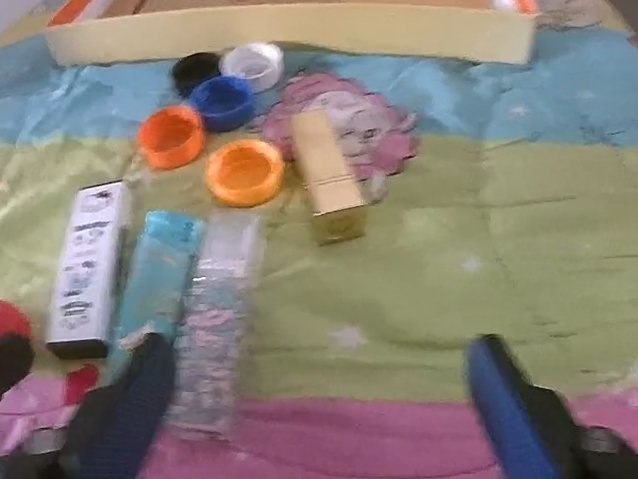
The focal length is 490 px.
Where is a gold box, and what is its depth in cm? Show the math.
Pixel: (331, 175)
Endpoints: (302, 181), (351, 168)
Size in pixels = √((351 - 302)² + (181 - 168)²) = 51 px
Real size ≈ 1.9 cm
Depth = focal length × real size / size in pixels = 490 × 1.9 / 51 = 18.3 cm
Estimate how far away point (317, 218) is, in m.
0.178
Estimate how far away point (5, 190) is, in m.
0.215
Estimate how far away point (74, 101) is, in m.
0.256
